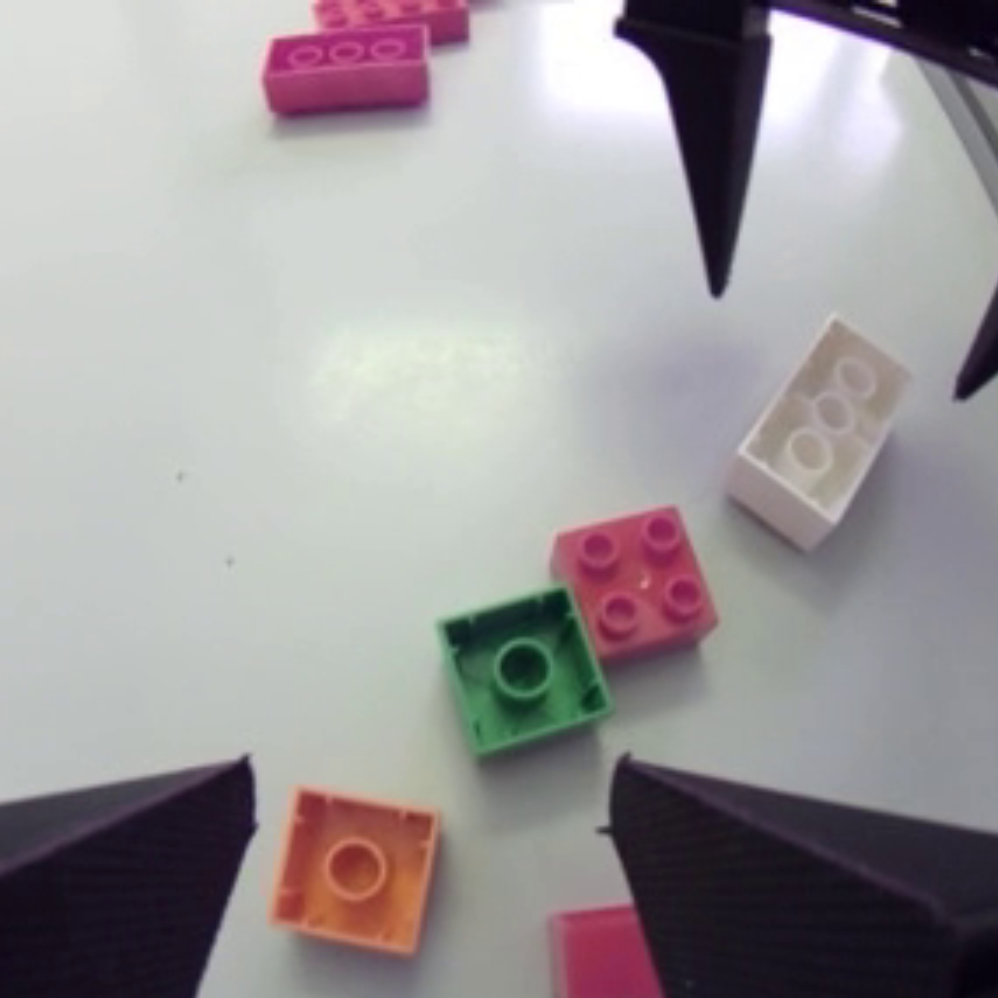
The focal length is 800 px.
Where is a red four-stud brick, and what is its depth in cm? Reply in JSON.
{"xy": [635, 583], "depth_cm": 17.9}
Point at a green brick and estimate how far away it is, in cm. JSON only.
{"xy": [523, 667], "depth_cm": 17.5}
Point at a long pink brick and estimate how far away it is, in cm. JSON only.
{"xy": [348, 68], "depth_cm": 25.3}
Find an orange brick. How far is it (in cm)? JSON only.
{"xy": [351, 870], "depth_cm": 16.0}
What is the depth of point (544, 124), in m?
0.266
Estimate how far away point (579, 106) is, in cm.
27.1
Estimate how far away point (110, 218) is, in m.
0.260
